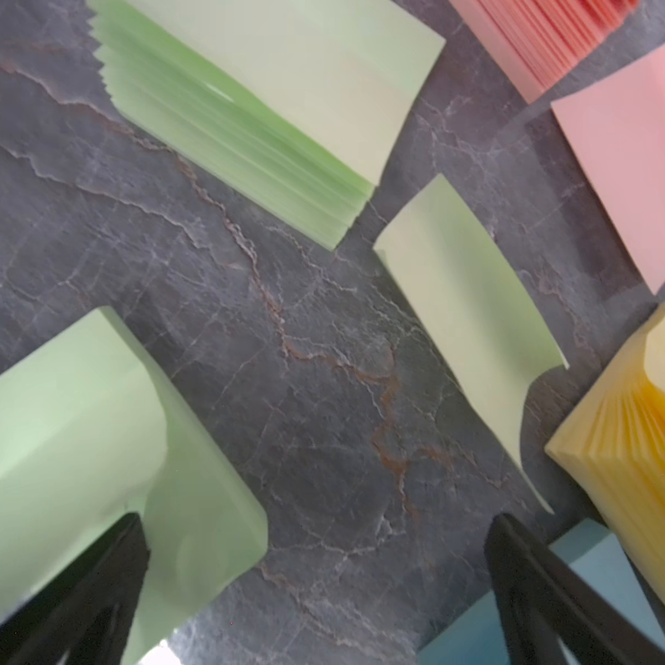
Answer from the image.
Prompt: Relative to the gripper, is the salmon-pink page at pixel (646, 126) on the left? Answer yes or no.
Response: no

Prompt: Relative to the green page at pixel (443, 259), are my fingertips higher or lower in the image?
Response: lower

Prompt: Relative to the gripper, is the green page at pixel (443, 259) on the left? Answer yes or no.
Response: no

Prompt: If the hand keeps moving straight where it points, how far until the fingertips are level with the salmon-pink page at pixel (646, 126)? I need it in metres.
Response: 0.117 m

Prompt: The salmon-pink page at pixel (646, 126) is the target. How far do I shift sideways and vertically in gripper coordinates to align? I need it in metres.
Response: right 0.140 m; up 0.087 m

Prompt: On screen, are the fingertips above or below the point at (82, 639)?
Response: above

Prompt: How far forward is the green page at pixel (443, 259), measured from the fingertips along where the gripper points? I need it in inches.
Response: 2.7 in

